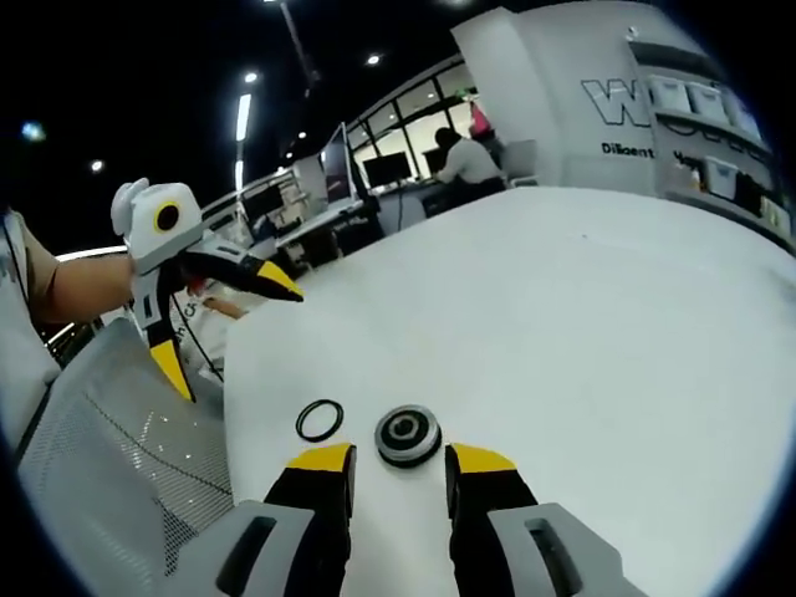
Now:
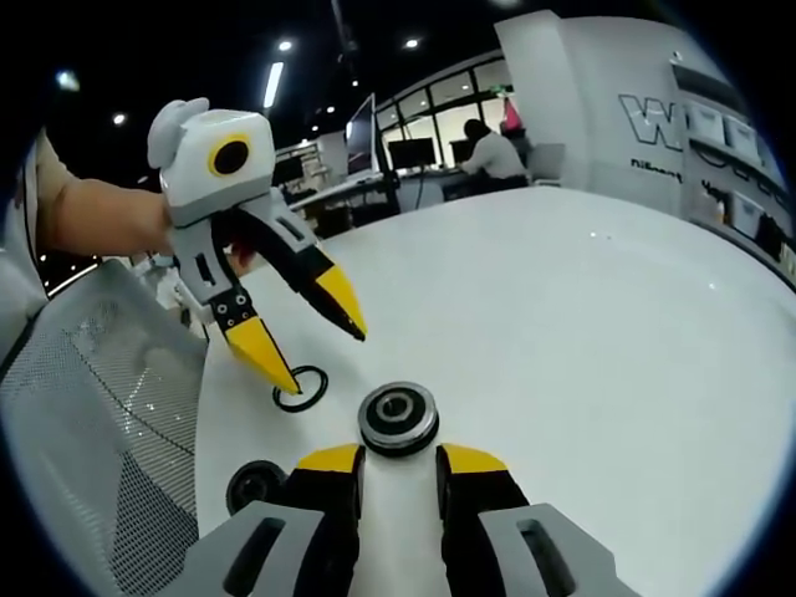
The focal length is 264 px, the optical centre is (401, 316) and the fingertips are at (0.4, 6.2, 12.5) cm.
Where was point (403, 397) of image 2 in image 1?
[410, 418]
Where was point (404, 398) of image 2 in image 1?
[411, 419]
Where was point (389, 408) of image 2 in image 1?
[399, 428]
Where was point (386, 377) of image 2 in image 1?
[393, 402]
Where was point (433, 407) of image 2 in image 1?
[435, 423]
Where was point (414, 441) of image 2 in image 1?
[421, 453]
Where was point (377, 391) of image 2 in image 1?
[388, 415]
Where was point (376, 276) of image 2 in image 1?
[368, 303]
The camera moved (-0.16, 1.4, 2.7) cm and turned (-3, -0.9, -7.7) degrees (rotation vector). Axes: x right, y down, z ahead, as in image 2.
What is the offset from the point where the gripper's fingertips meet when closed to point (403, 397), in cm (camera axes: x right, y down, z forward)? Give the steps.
Match in image 1: (410, 418)
Lens distortion: small
Corrected for the turn = (410, 418) rotated by (3, 0.9, 7.7) degrees = (401, 403)
Shift in y = 403 - 397 = 6 px, too small to triangulate
Depth: about 13.7 cm
Right of the camera = (x - centre x) * depth / focal length = (403 - 401) * 13.7 / 264 = 0.1 cm
Down from the camera = (y - centre y) * depth / focal length = (397 - 316) * 13.7 / 264 = 4.2 cm
Offset = (right, down, depth) - fingertips = (0.1, 4.2, 13.7) - (0.4, 6.2, 12.5) = (-0.3, -2.0, 1.2) cm
If I closed now, would that point be between the fingertips? no
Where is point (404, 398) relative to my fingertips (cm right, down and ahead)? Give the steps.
Match in image 1: (411, 419)
Lens distortion: small
Corrected for the turn = (411, 419) rotated by (3, 0.9, 7.7) degrees = (402, 404)
Shift in y = 404 - 398 = 6 px, too small to triangulate
Depth: about 13.6 cm
Right of the camera: about 0.2 cm
Down from the camera: about 4.4 cm
Offset = (right, down, depth) - fingertips = (0.2, 4.4, 13.6) - (0.4, 6.2, 12.5) = (-0.2, -1.8, 1.1) cm
If I closed now, would that point be between the fingertips? no
